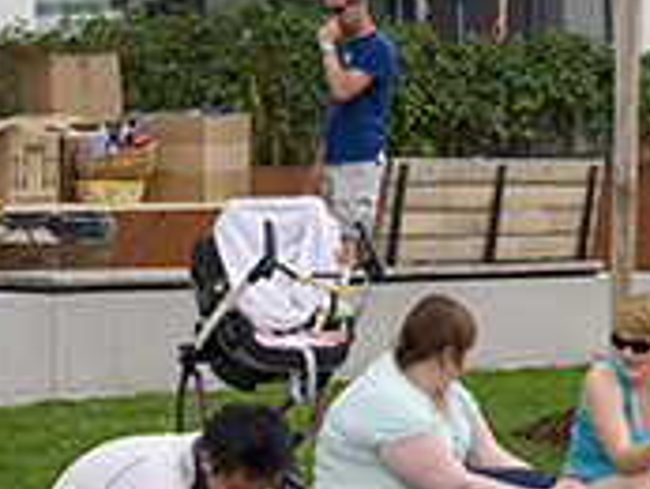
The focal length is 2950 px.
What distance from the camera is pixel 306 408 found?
13.4 m

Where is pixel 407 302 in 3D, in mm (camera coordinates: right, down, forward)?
(419, 295, 14922)

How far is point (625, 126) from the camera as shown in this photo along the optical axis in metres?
12.8

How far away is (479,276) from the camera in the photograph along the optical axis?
15.3 m

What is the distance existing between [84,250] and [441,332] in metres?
8.75

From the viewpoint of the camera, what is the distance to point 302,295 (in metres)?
10.5

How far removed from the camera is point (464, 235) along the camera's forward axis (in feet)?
50.2

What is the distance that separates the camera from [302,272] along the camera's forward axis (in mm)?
10462

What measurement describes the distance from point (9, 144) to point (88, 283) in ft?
10.1

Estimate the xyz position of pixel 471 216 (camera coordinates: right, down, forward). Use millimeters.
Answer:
(762, -147, 15299)

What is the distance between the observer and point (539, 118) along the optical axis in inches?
950

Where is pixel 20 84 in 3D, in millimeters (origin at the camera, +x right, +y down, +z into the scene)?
(-2048, -1076, 20061)

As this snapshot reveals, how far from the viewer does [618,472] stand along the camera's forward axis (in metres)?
9.50

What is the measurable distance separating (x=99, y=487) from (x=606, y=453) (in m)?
2.21

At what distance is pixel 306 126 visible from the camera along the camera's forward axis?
2169cm

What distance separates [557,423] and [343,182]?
8.39ft
